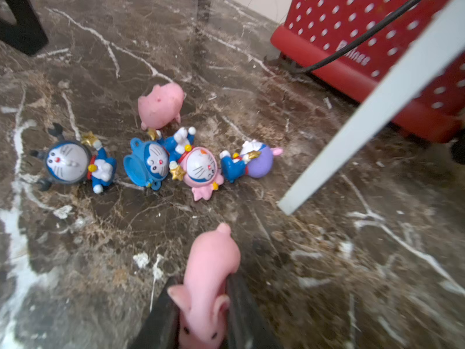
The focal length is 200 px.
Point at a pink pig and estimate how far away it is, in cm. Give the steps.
Pixel: (159, 107)
Edges: (138, 109), (182, 103)
Apparent size = sqrt((182 - 138)^2 + (109 - 103)^2) = 44 px
Physical size: about 4.1 cm
Distance = focal length * physical size / apparent size = 200 * 4.1 / 44 = 18.6 cm
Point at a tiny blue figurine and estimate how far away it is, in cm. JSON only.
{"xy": [252, 163], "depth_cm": 15.4}
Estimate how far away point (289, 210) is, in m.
0.147
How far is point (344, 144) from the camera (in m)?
0.100
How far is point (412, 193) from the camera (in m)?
0.192
